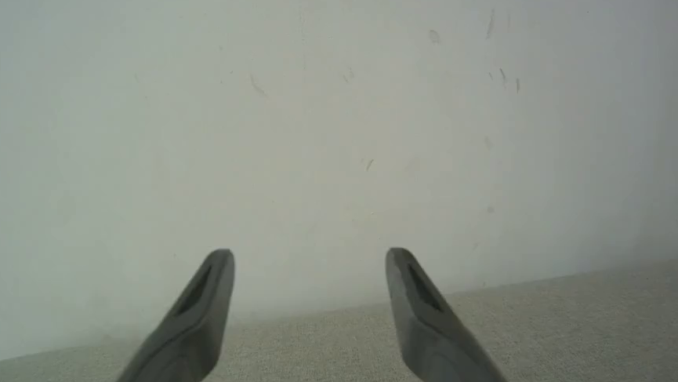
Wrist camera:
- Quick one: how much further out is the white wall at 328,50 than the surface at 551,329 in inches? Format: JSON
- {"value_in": 4.5}
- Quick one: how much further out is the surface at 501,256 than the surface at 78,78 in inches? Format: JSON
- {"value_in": 5.6}
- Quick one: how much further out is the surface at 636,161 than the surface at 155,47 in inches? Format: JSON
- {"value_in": 4.5}
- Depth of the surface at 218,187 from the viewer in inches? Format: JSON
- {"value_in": 18.2}
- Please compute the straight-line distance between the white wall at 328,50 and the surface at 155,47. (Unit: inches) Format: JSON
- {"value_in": 7.2}
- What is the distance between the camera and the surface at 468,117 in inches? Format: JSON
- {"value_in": 18.3}
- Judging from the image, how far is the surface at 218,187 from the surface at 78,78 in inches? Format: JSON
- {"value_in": 7.4}
